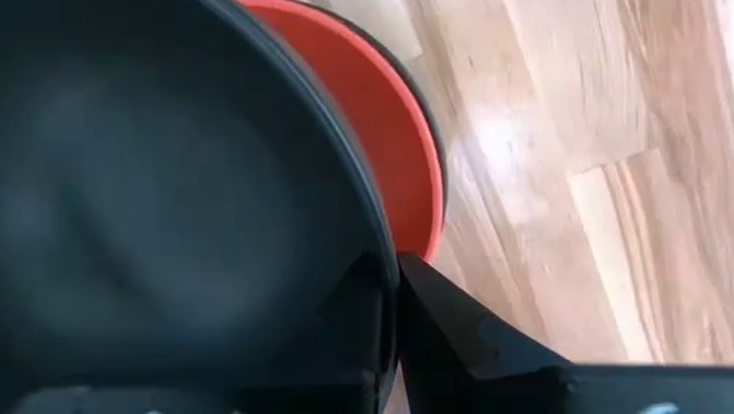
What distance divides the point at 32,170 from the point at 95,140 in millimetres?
23

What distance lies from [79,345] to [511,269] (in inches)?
8.46

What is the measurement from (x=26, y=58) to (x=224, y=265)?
75 mm

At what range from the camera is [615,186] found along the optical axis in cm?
24.3

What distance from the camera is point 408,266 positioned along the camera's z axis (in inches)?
3.82

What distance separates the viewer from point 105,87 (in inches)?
4.69

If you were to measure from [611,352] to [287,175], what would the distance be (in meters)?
0.242

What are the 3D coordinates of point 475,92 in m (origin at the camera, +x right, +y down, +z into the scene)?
(0.055, -0.059, 0.242)

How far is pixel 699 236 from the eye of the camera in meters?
0.243

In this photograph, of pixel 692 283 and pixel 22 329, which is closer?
pixel 22 329

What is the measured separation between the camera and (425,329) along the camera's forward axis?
76 millimetres

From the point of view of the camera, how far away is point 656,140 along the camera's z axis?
0.757 feet

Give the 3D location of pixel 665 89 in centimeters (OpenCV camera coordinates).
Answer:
(13.8, -5.5, 22.2)

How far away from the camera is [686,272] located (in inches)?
9.89

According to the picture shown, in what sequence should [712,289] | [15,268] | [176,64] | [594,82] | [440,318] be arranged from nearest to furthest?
[440,318] < [176,64] < [15,268] < [594,82] < [712,289]

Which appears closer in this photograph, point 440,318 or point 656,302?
point 440,318

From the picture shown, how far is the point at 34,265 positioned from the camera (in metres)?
0.142

